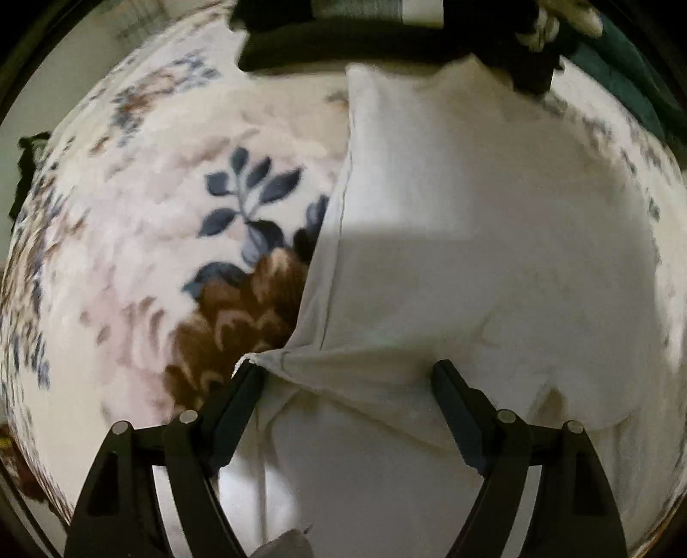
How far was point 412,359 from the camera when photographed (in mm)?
100

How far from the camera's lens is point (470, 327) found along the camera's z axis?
4.00 inches

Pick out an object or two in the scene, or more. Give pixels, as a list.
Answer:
- floral blanket (150, 223)
- white garment (472, 223)

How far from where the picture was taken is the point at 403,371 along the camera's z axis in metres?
0.100

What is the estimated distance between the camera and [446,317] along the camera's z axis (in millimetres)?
101

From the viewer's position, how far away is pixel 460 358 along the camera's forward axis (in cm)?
10.0

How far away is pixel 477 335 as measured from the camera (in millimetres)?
101

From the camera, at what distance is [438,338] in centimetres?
10.0

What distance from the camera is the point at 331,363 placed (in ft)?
0.320
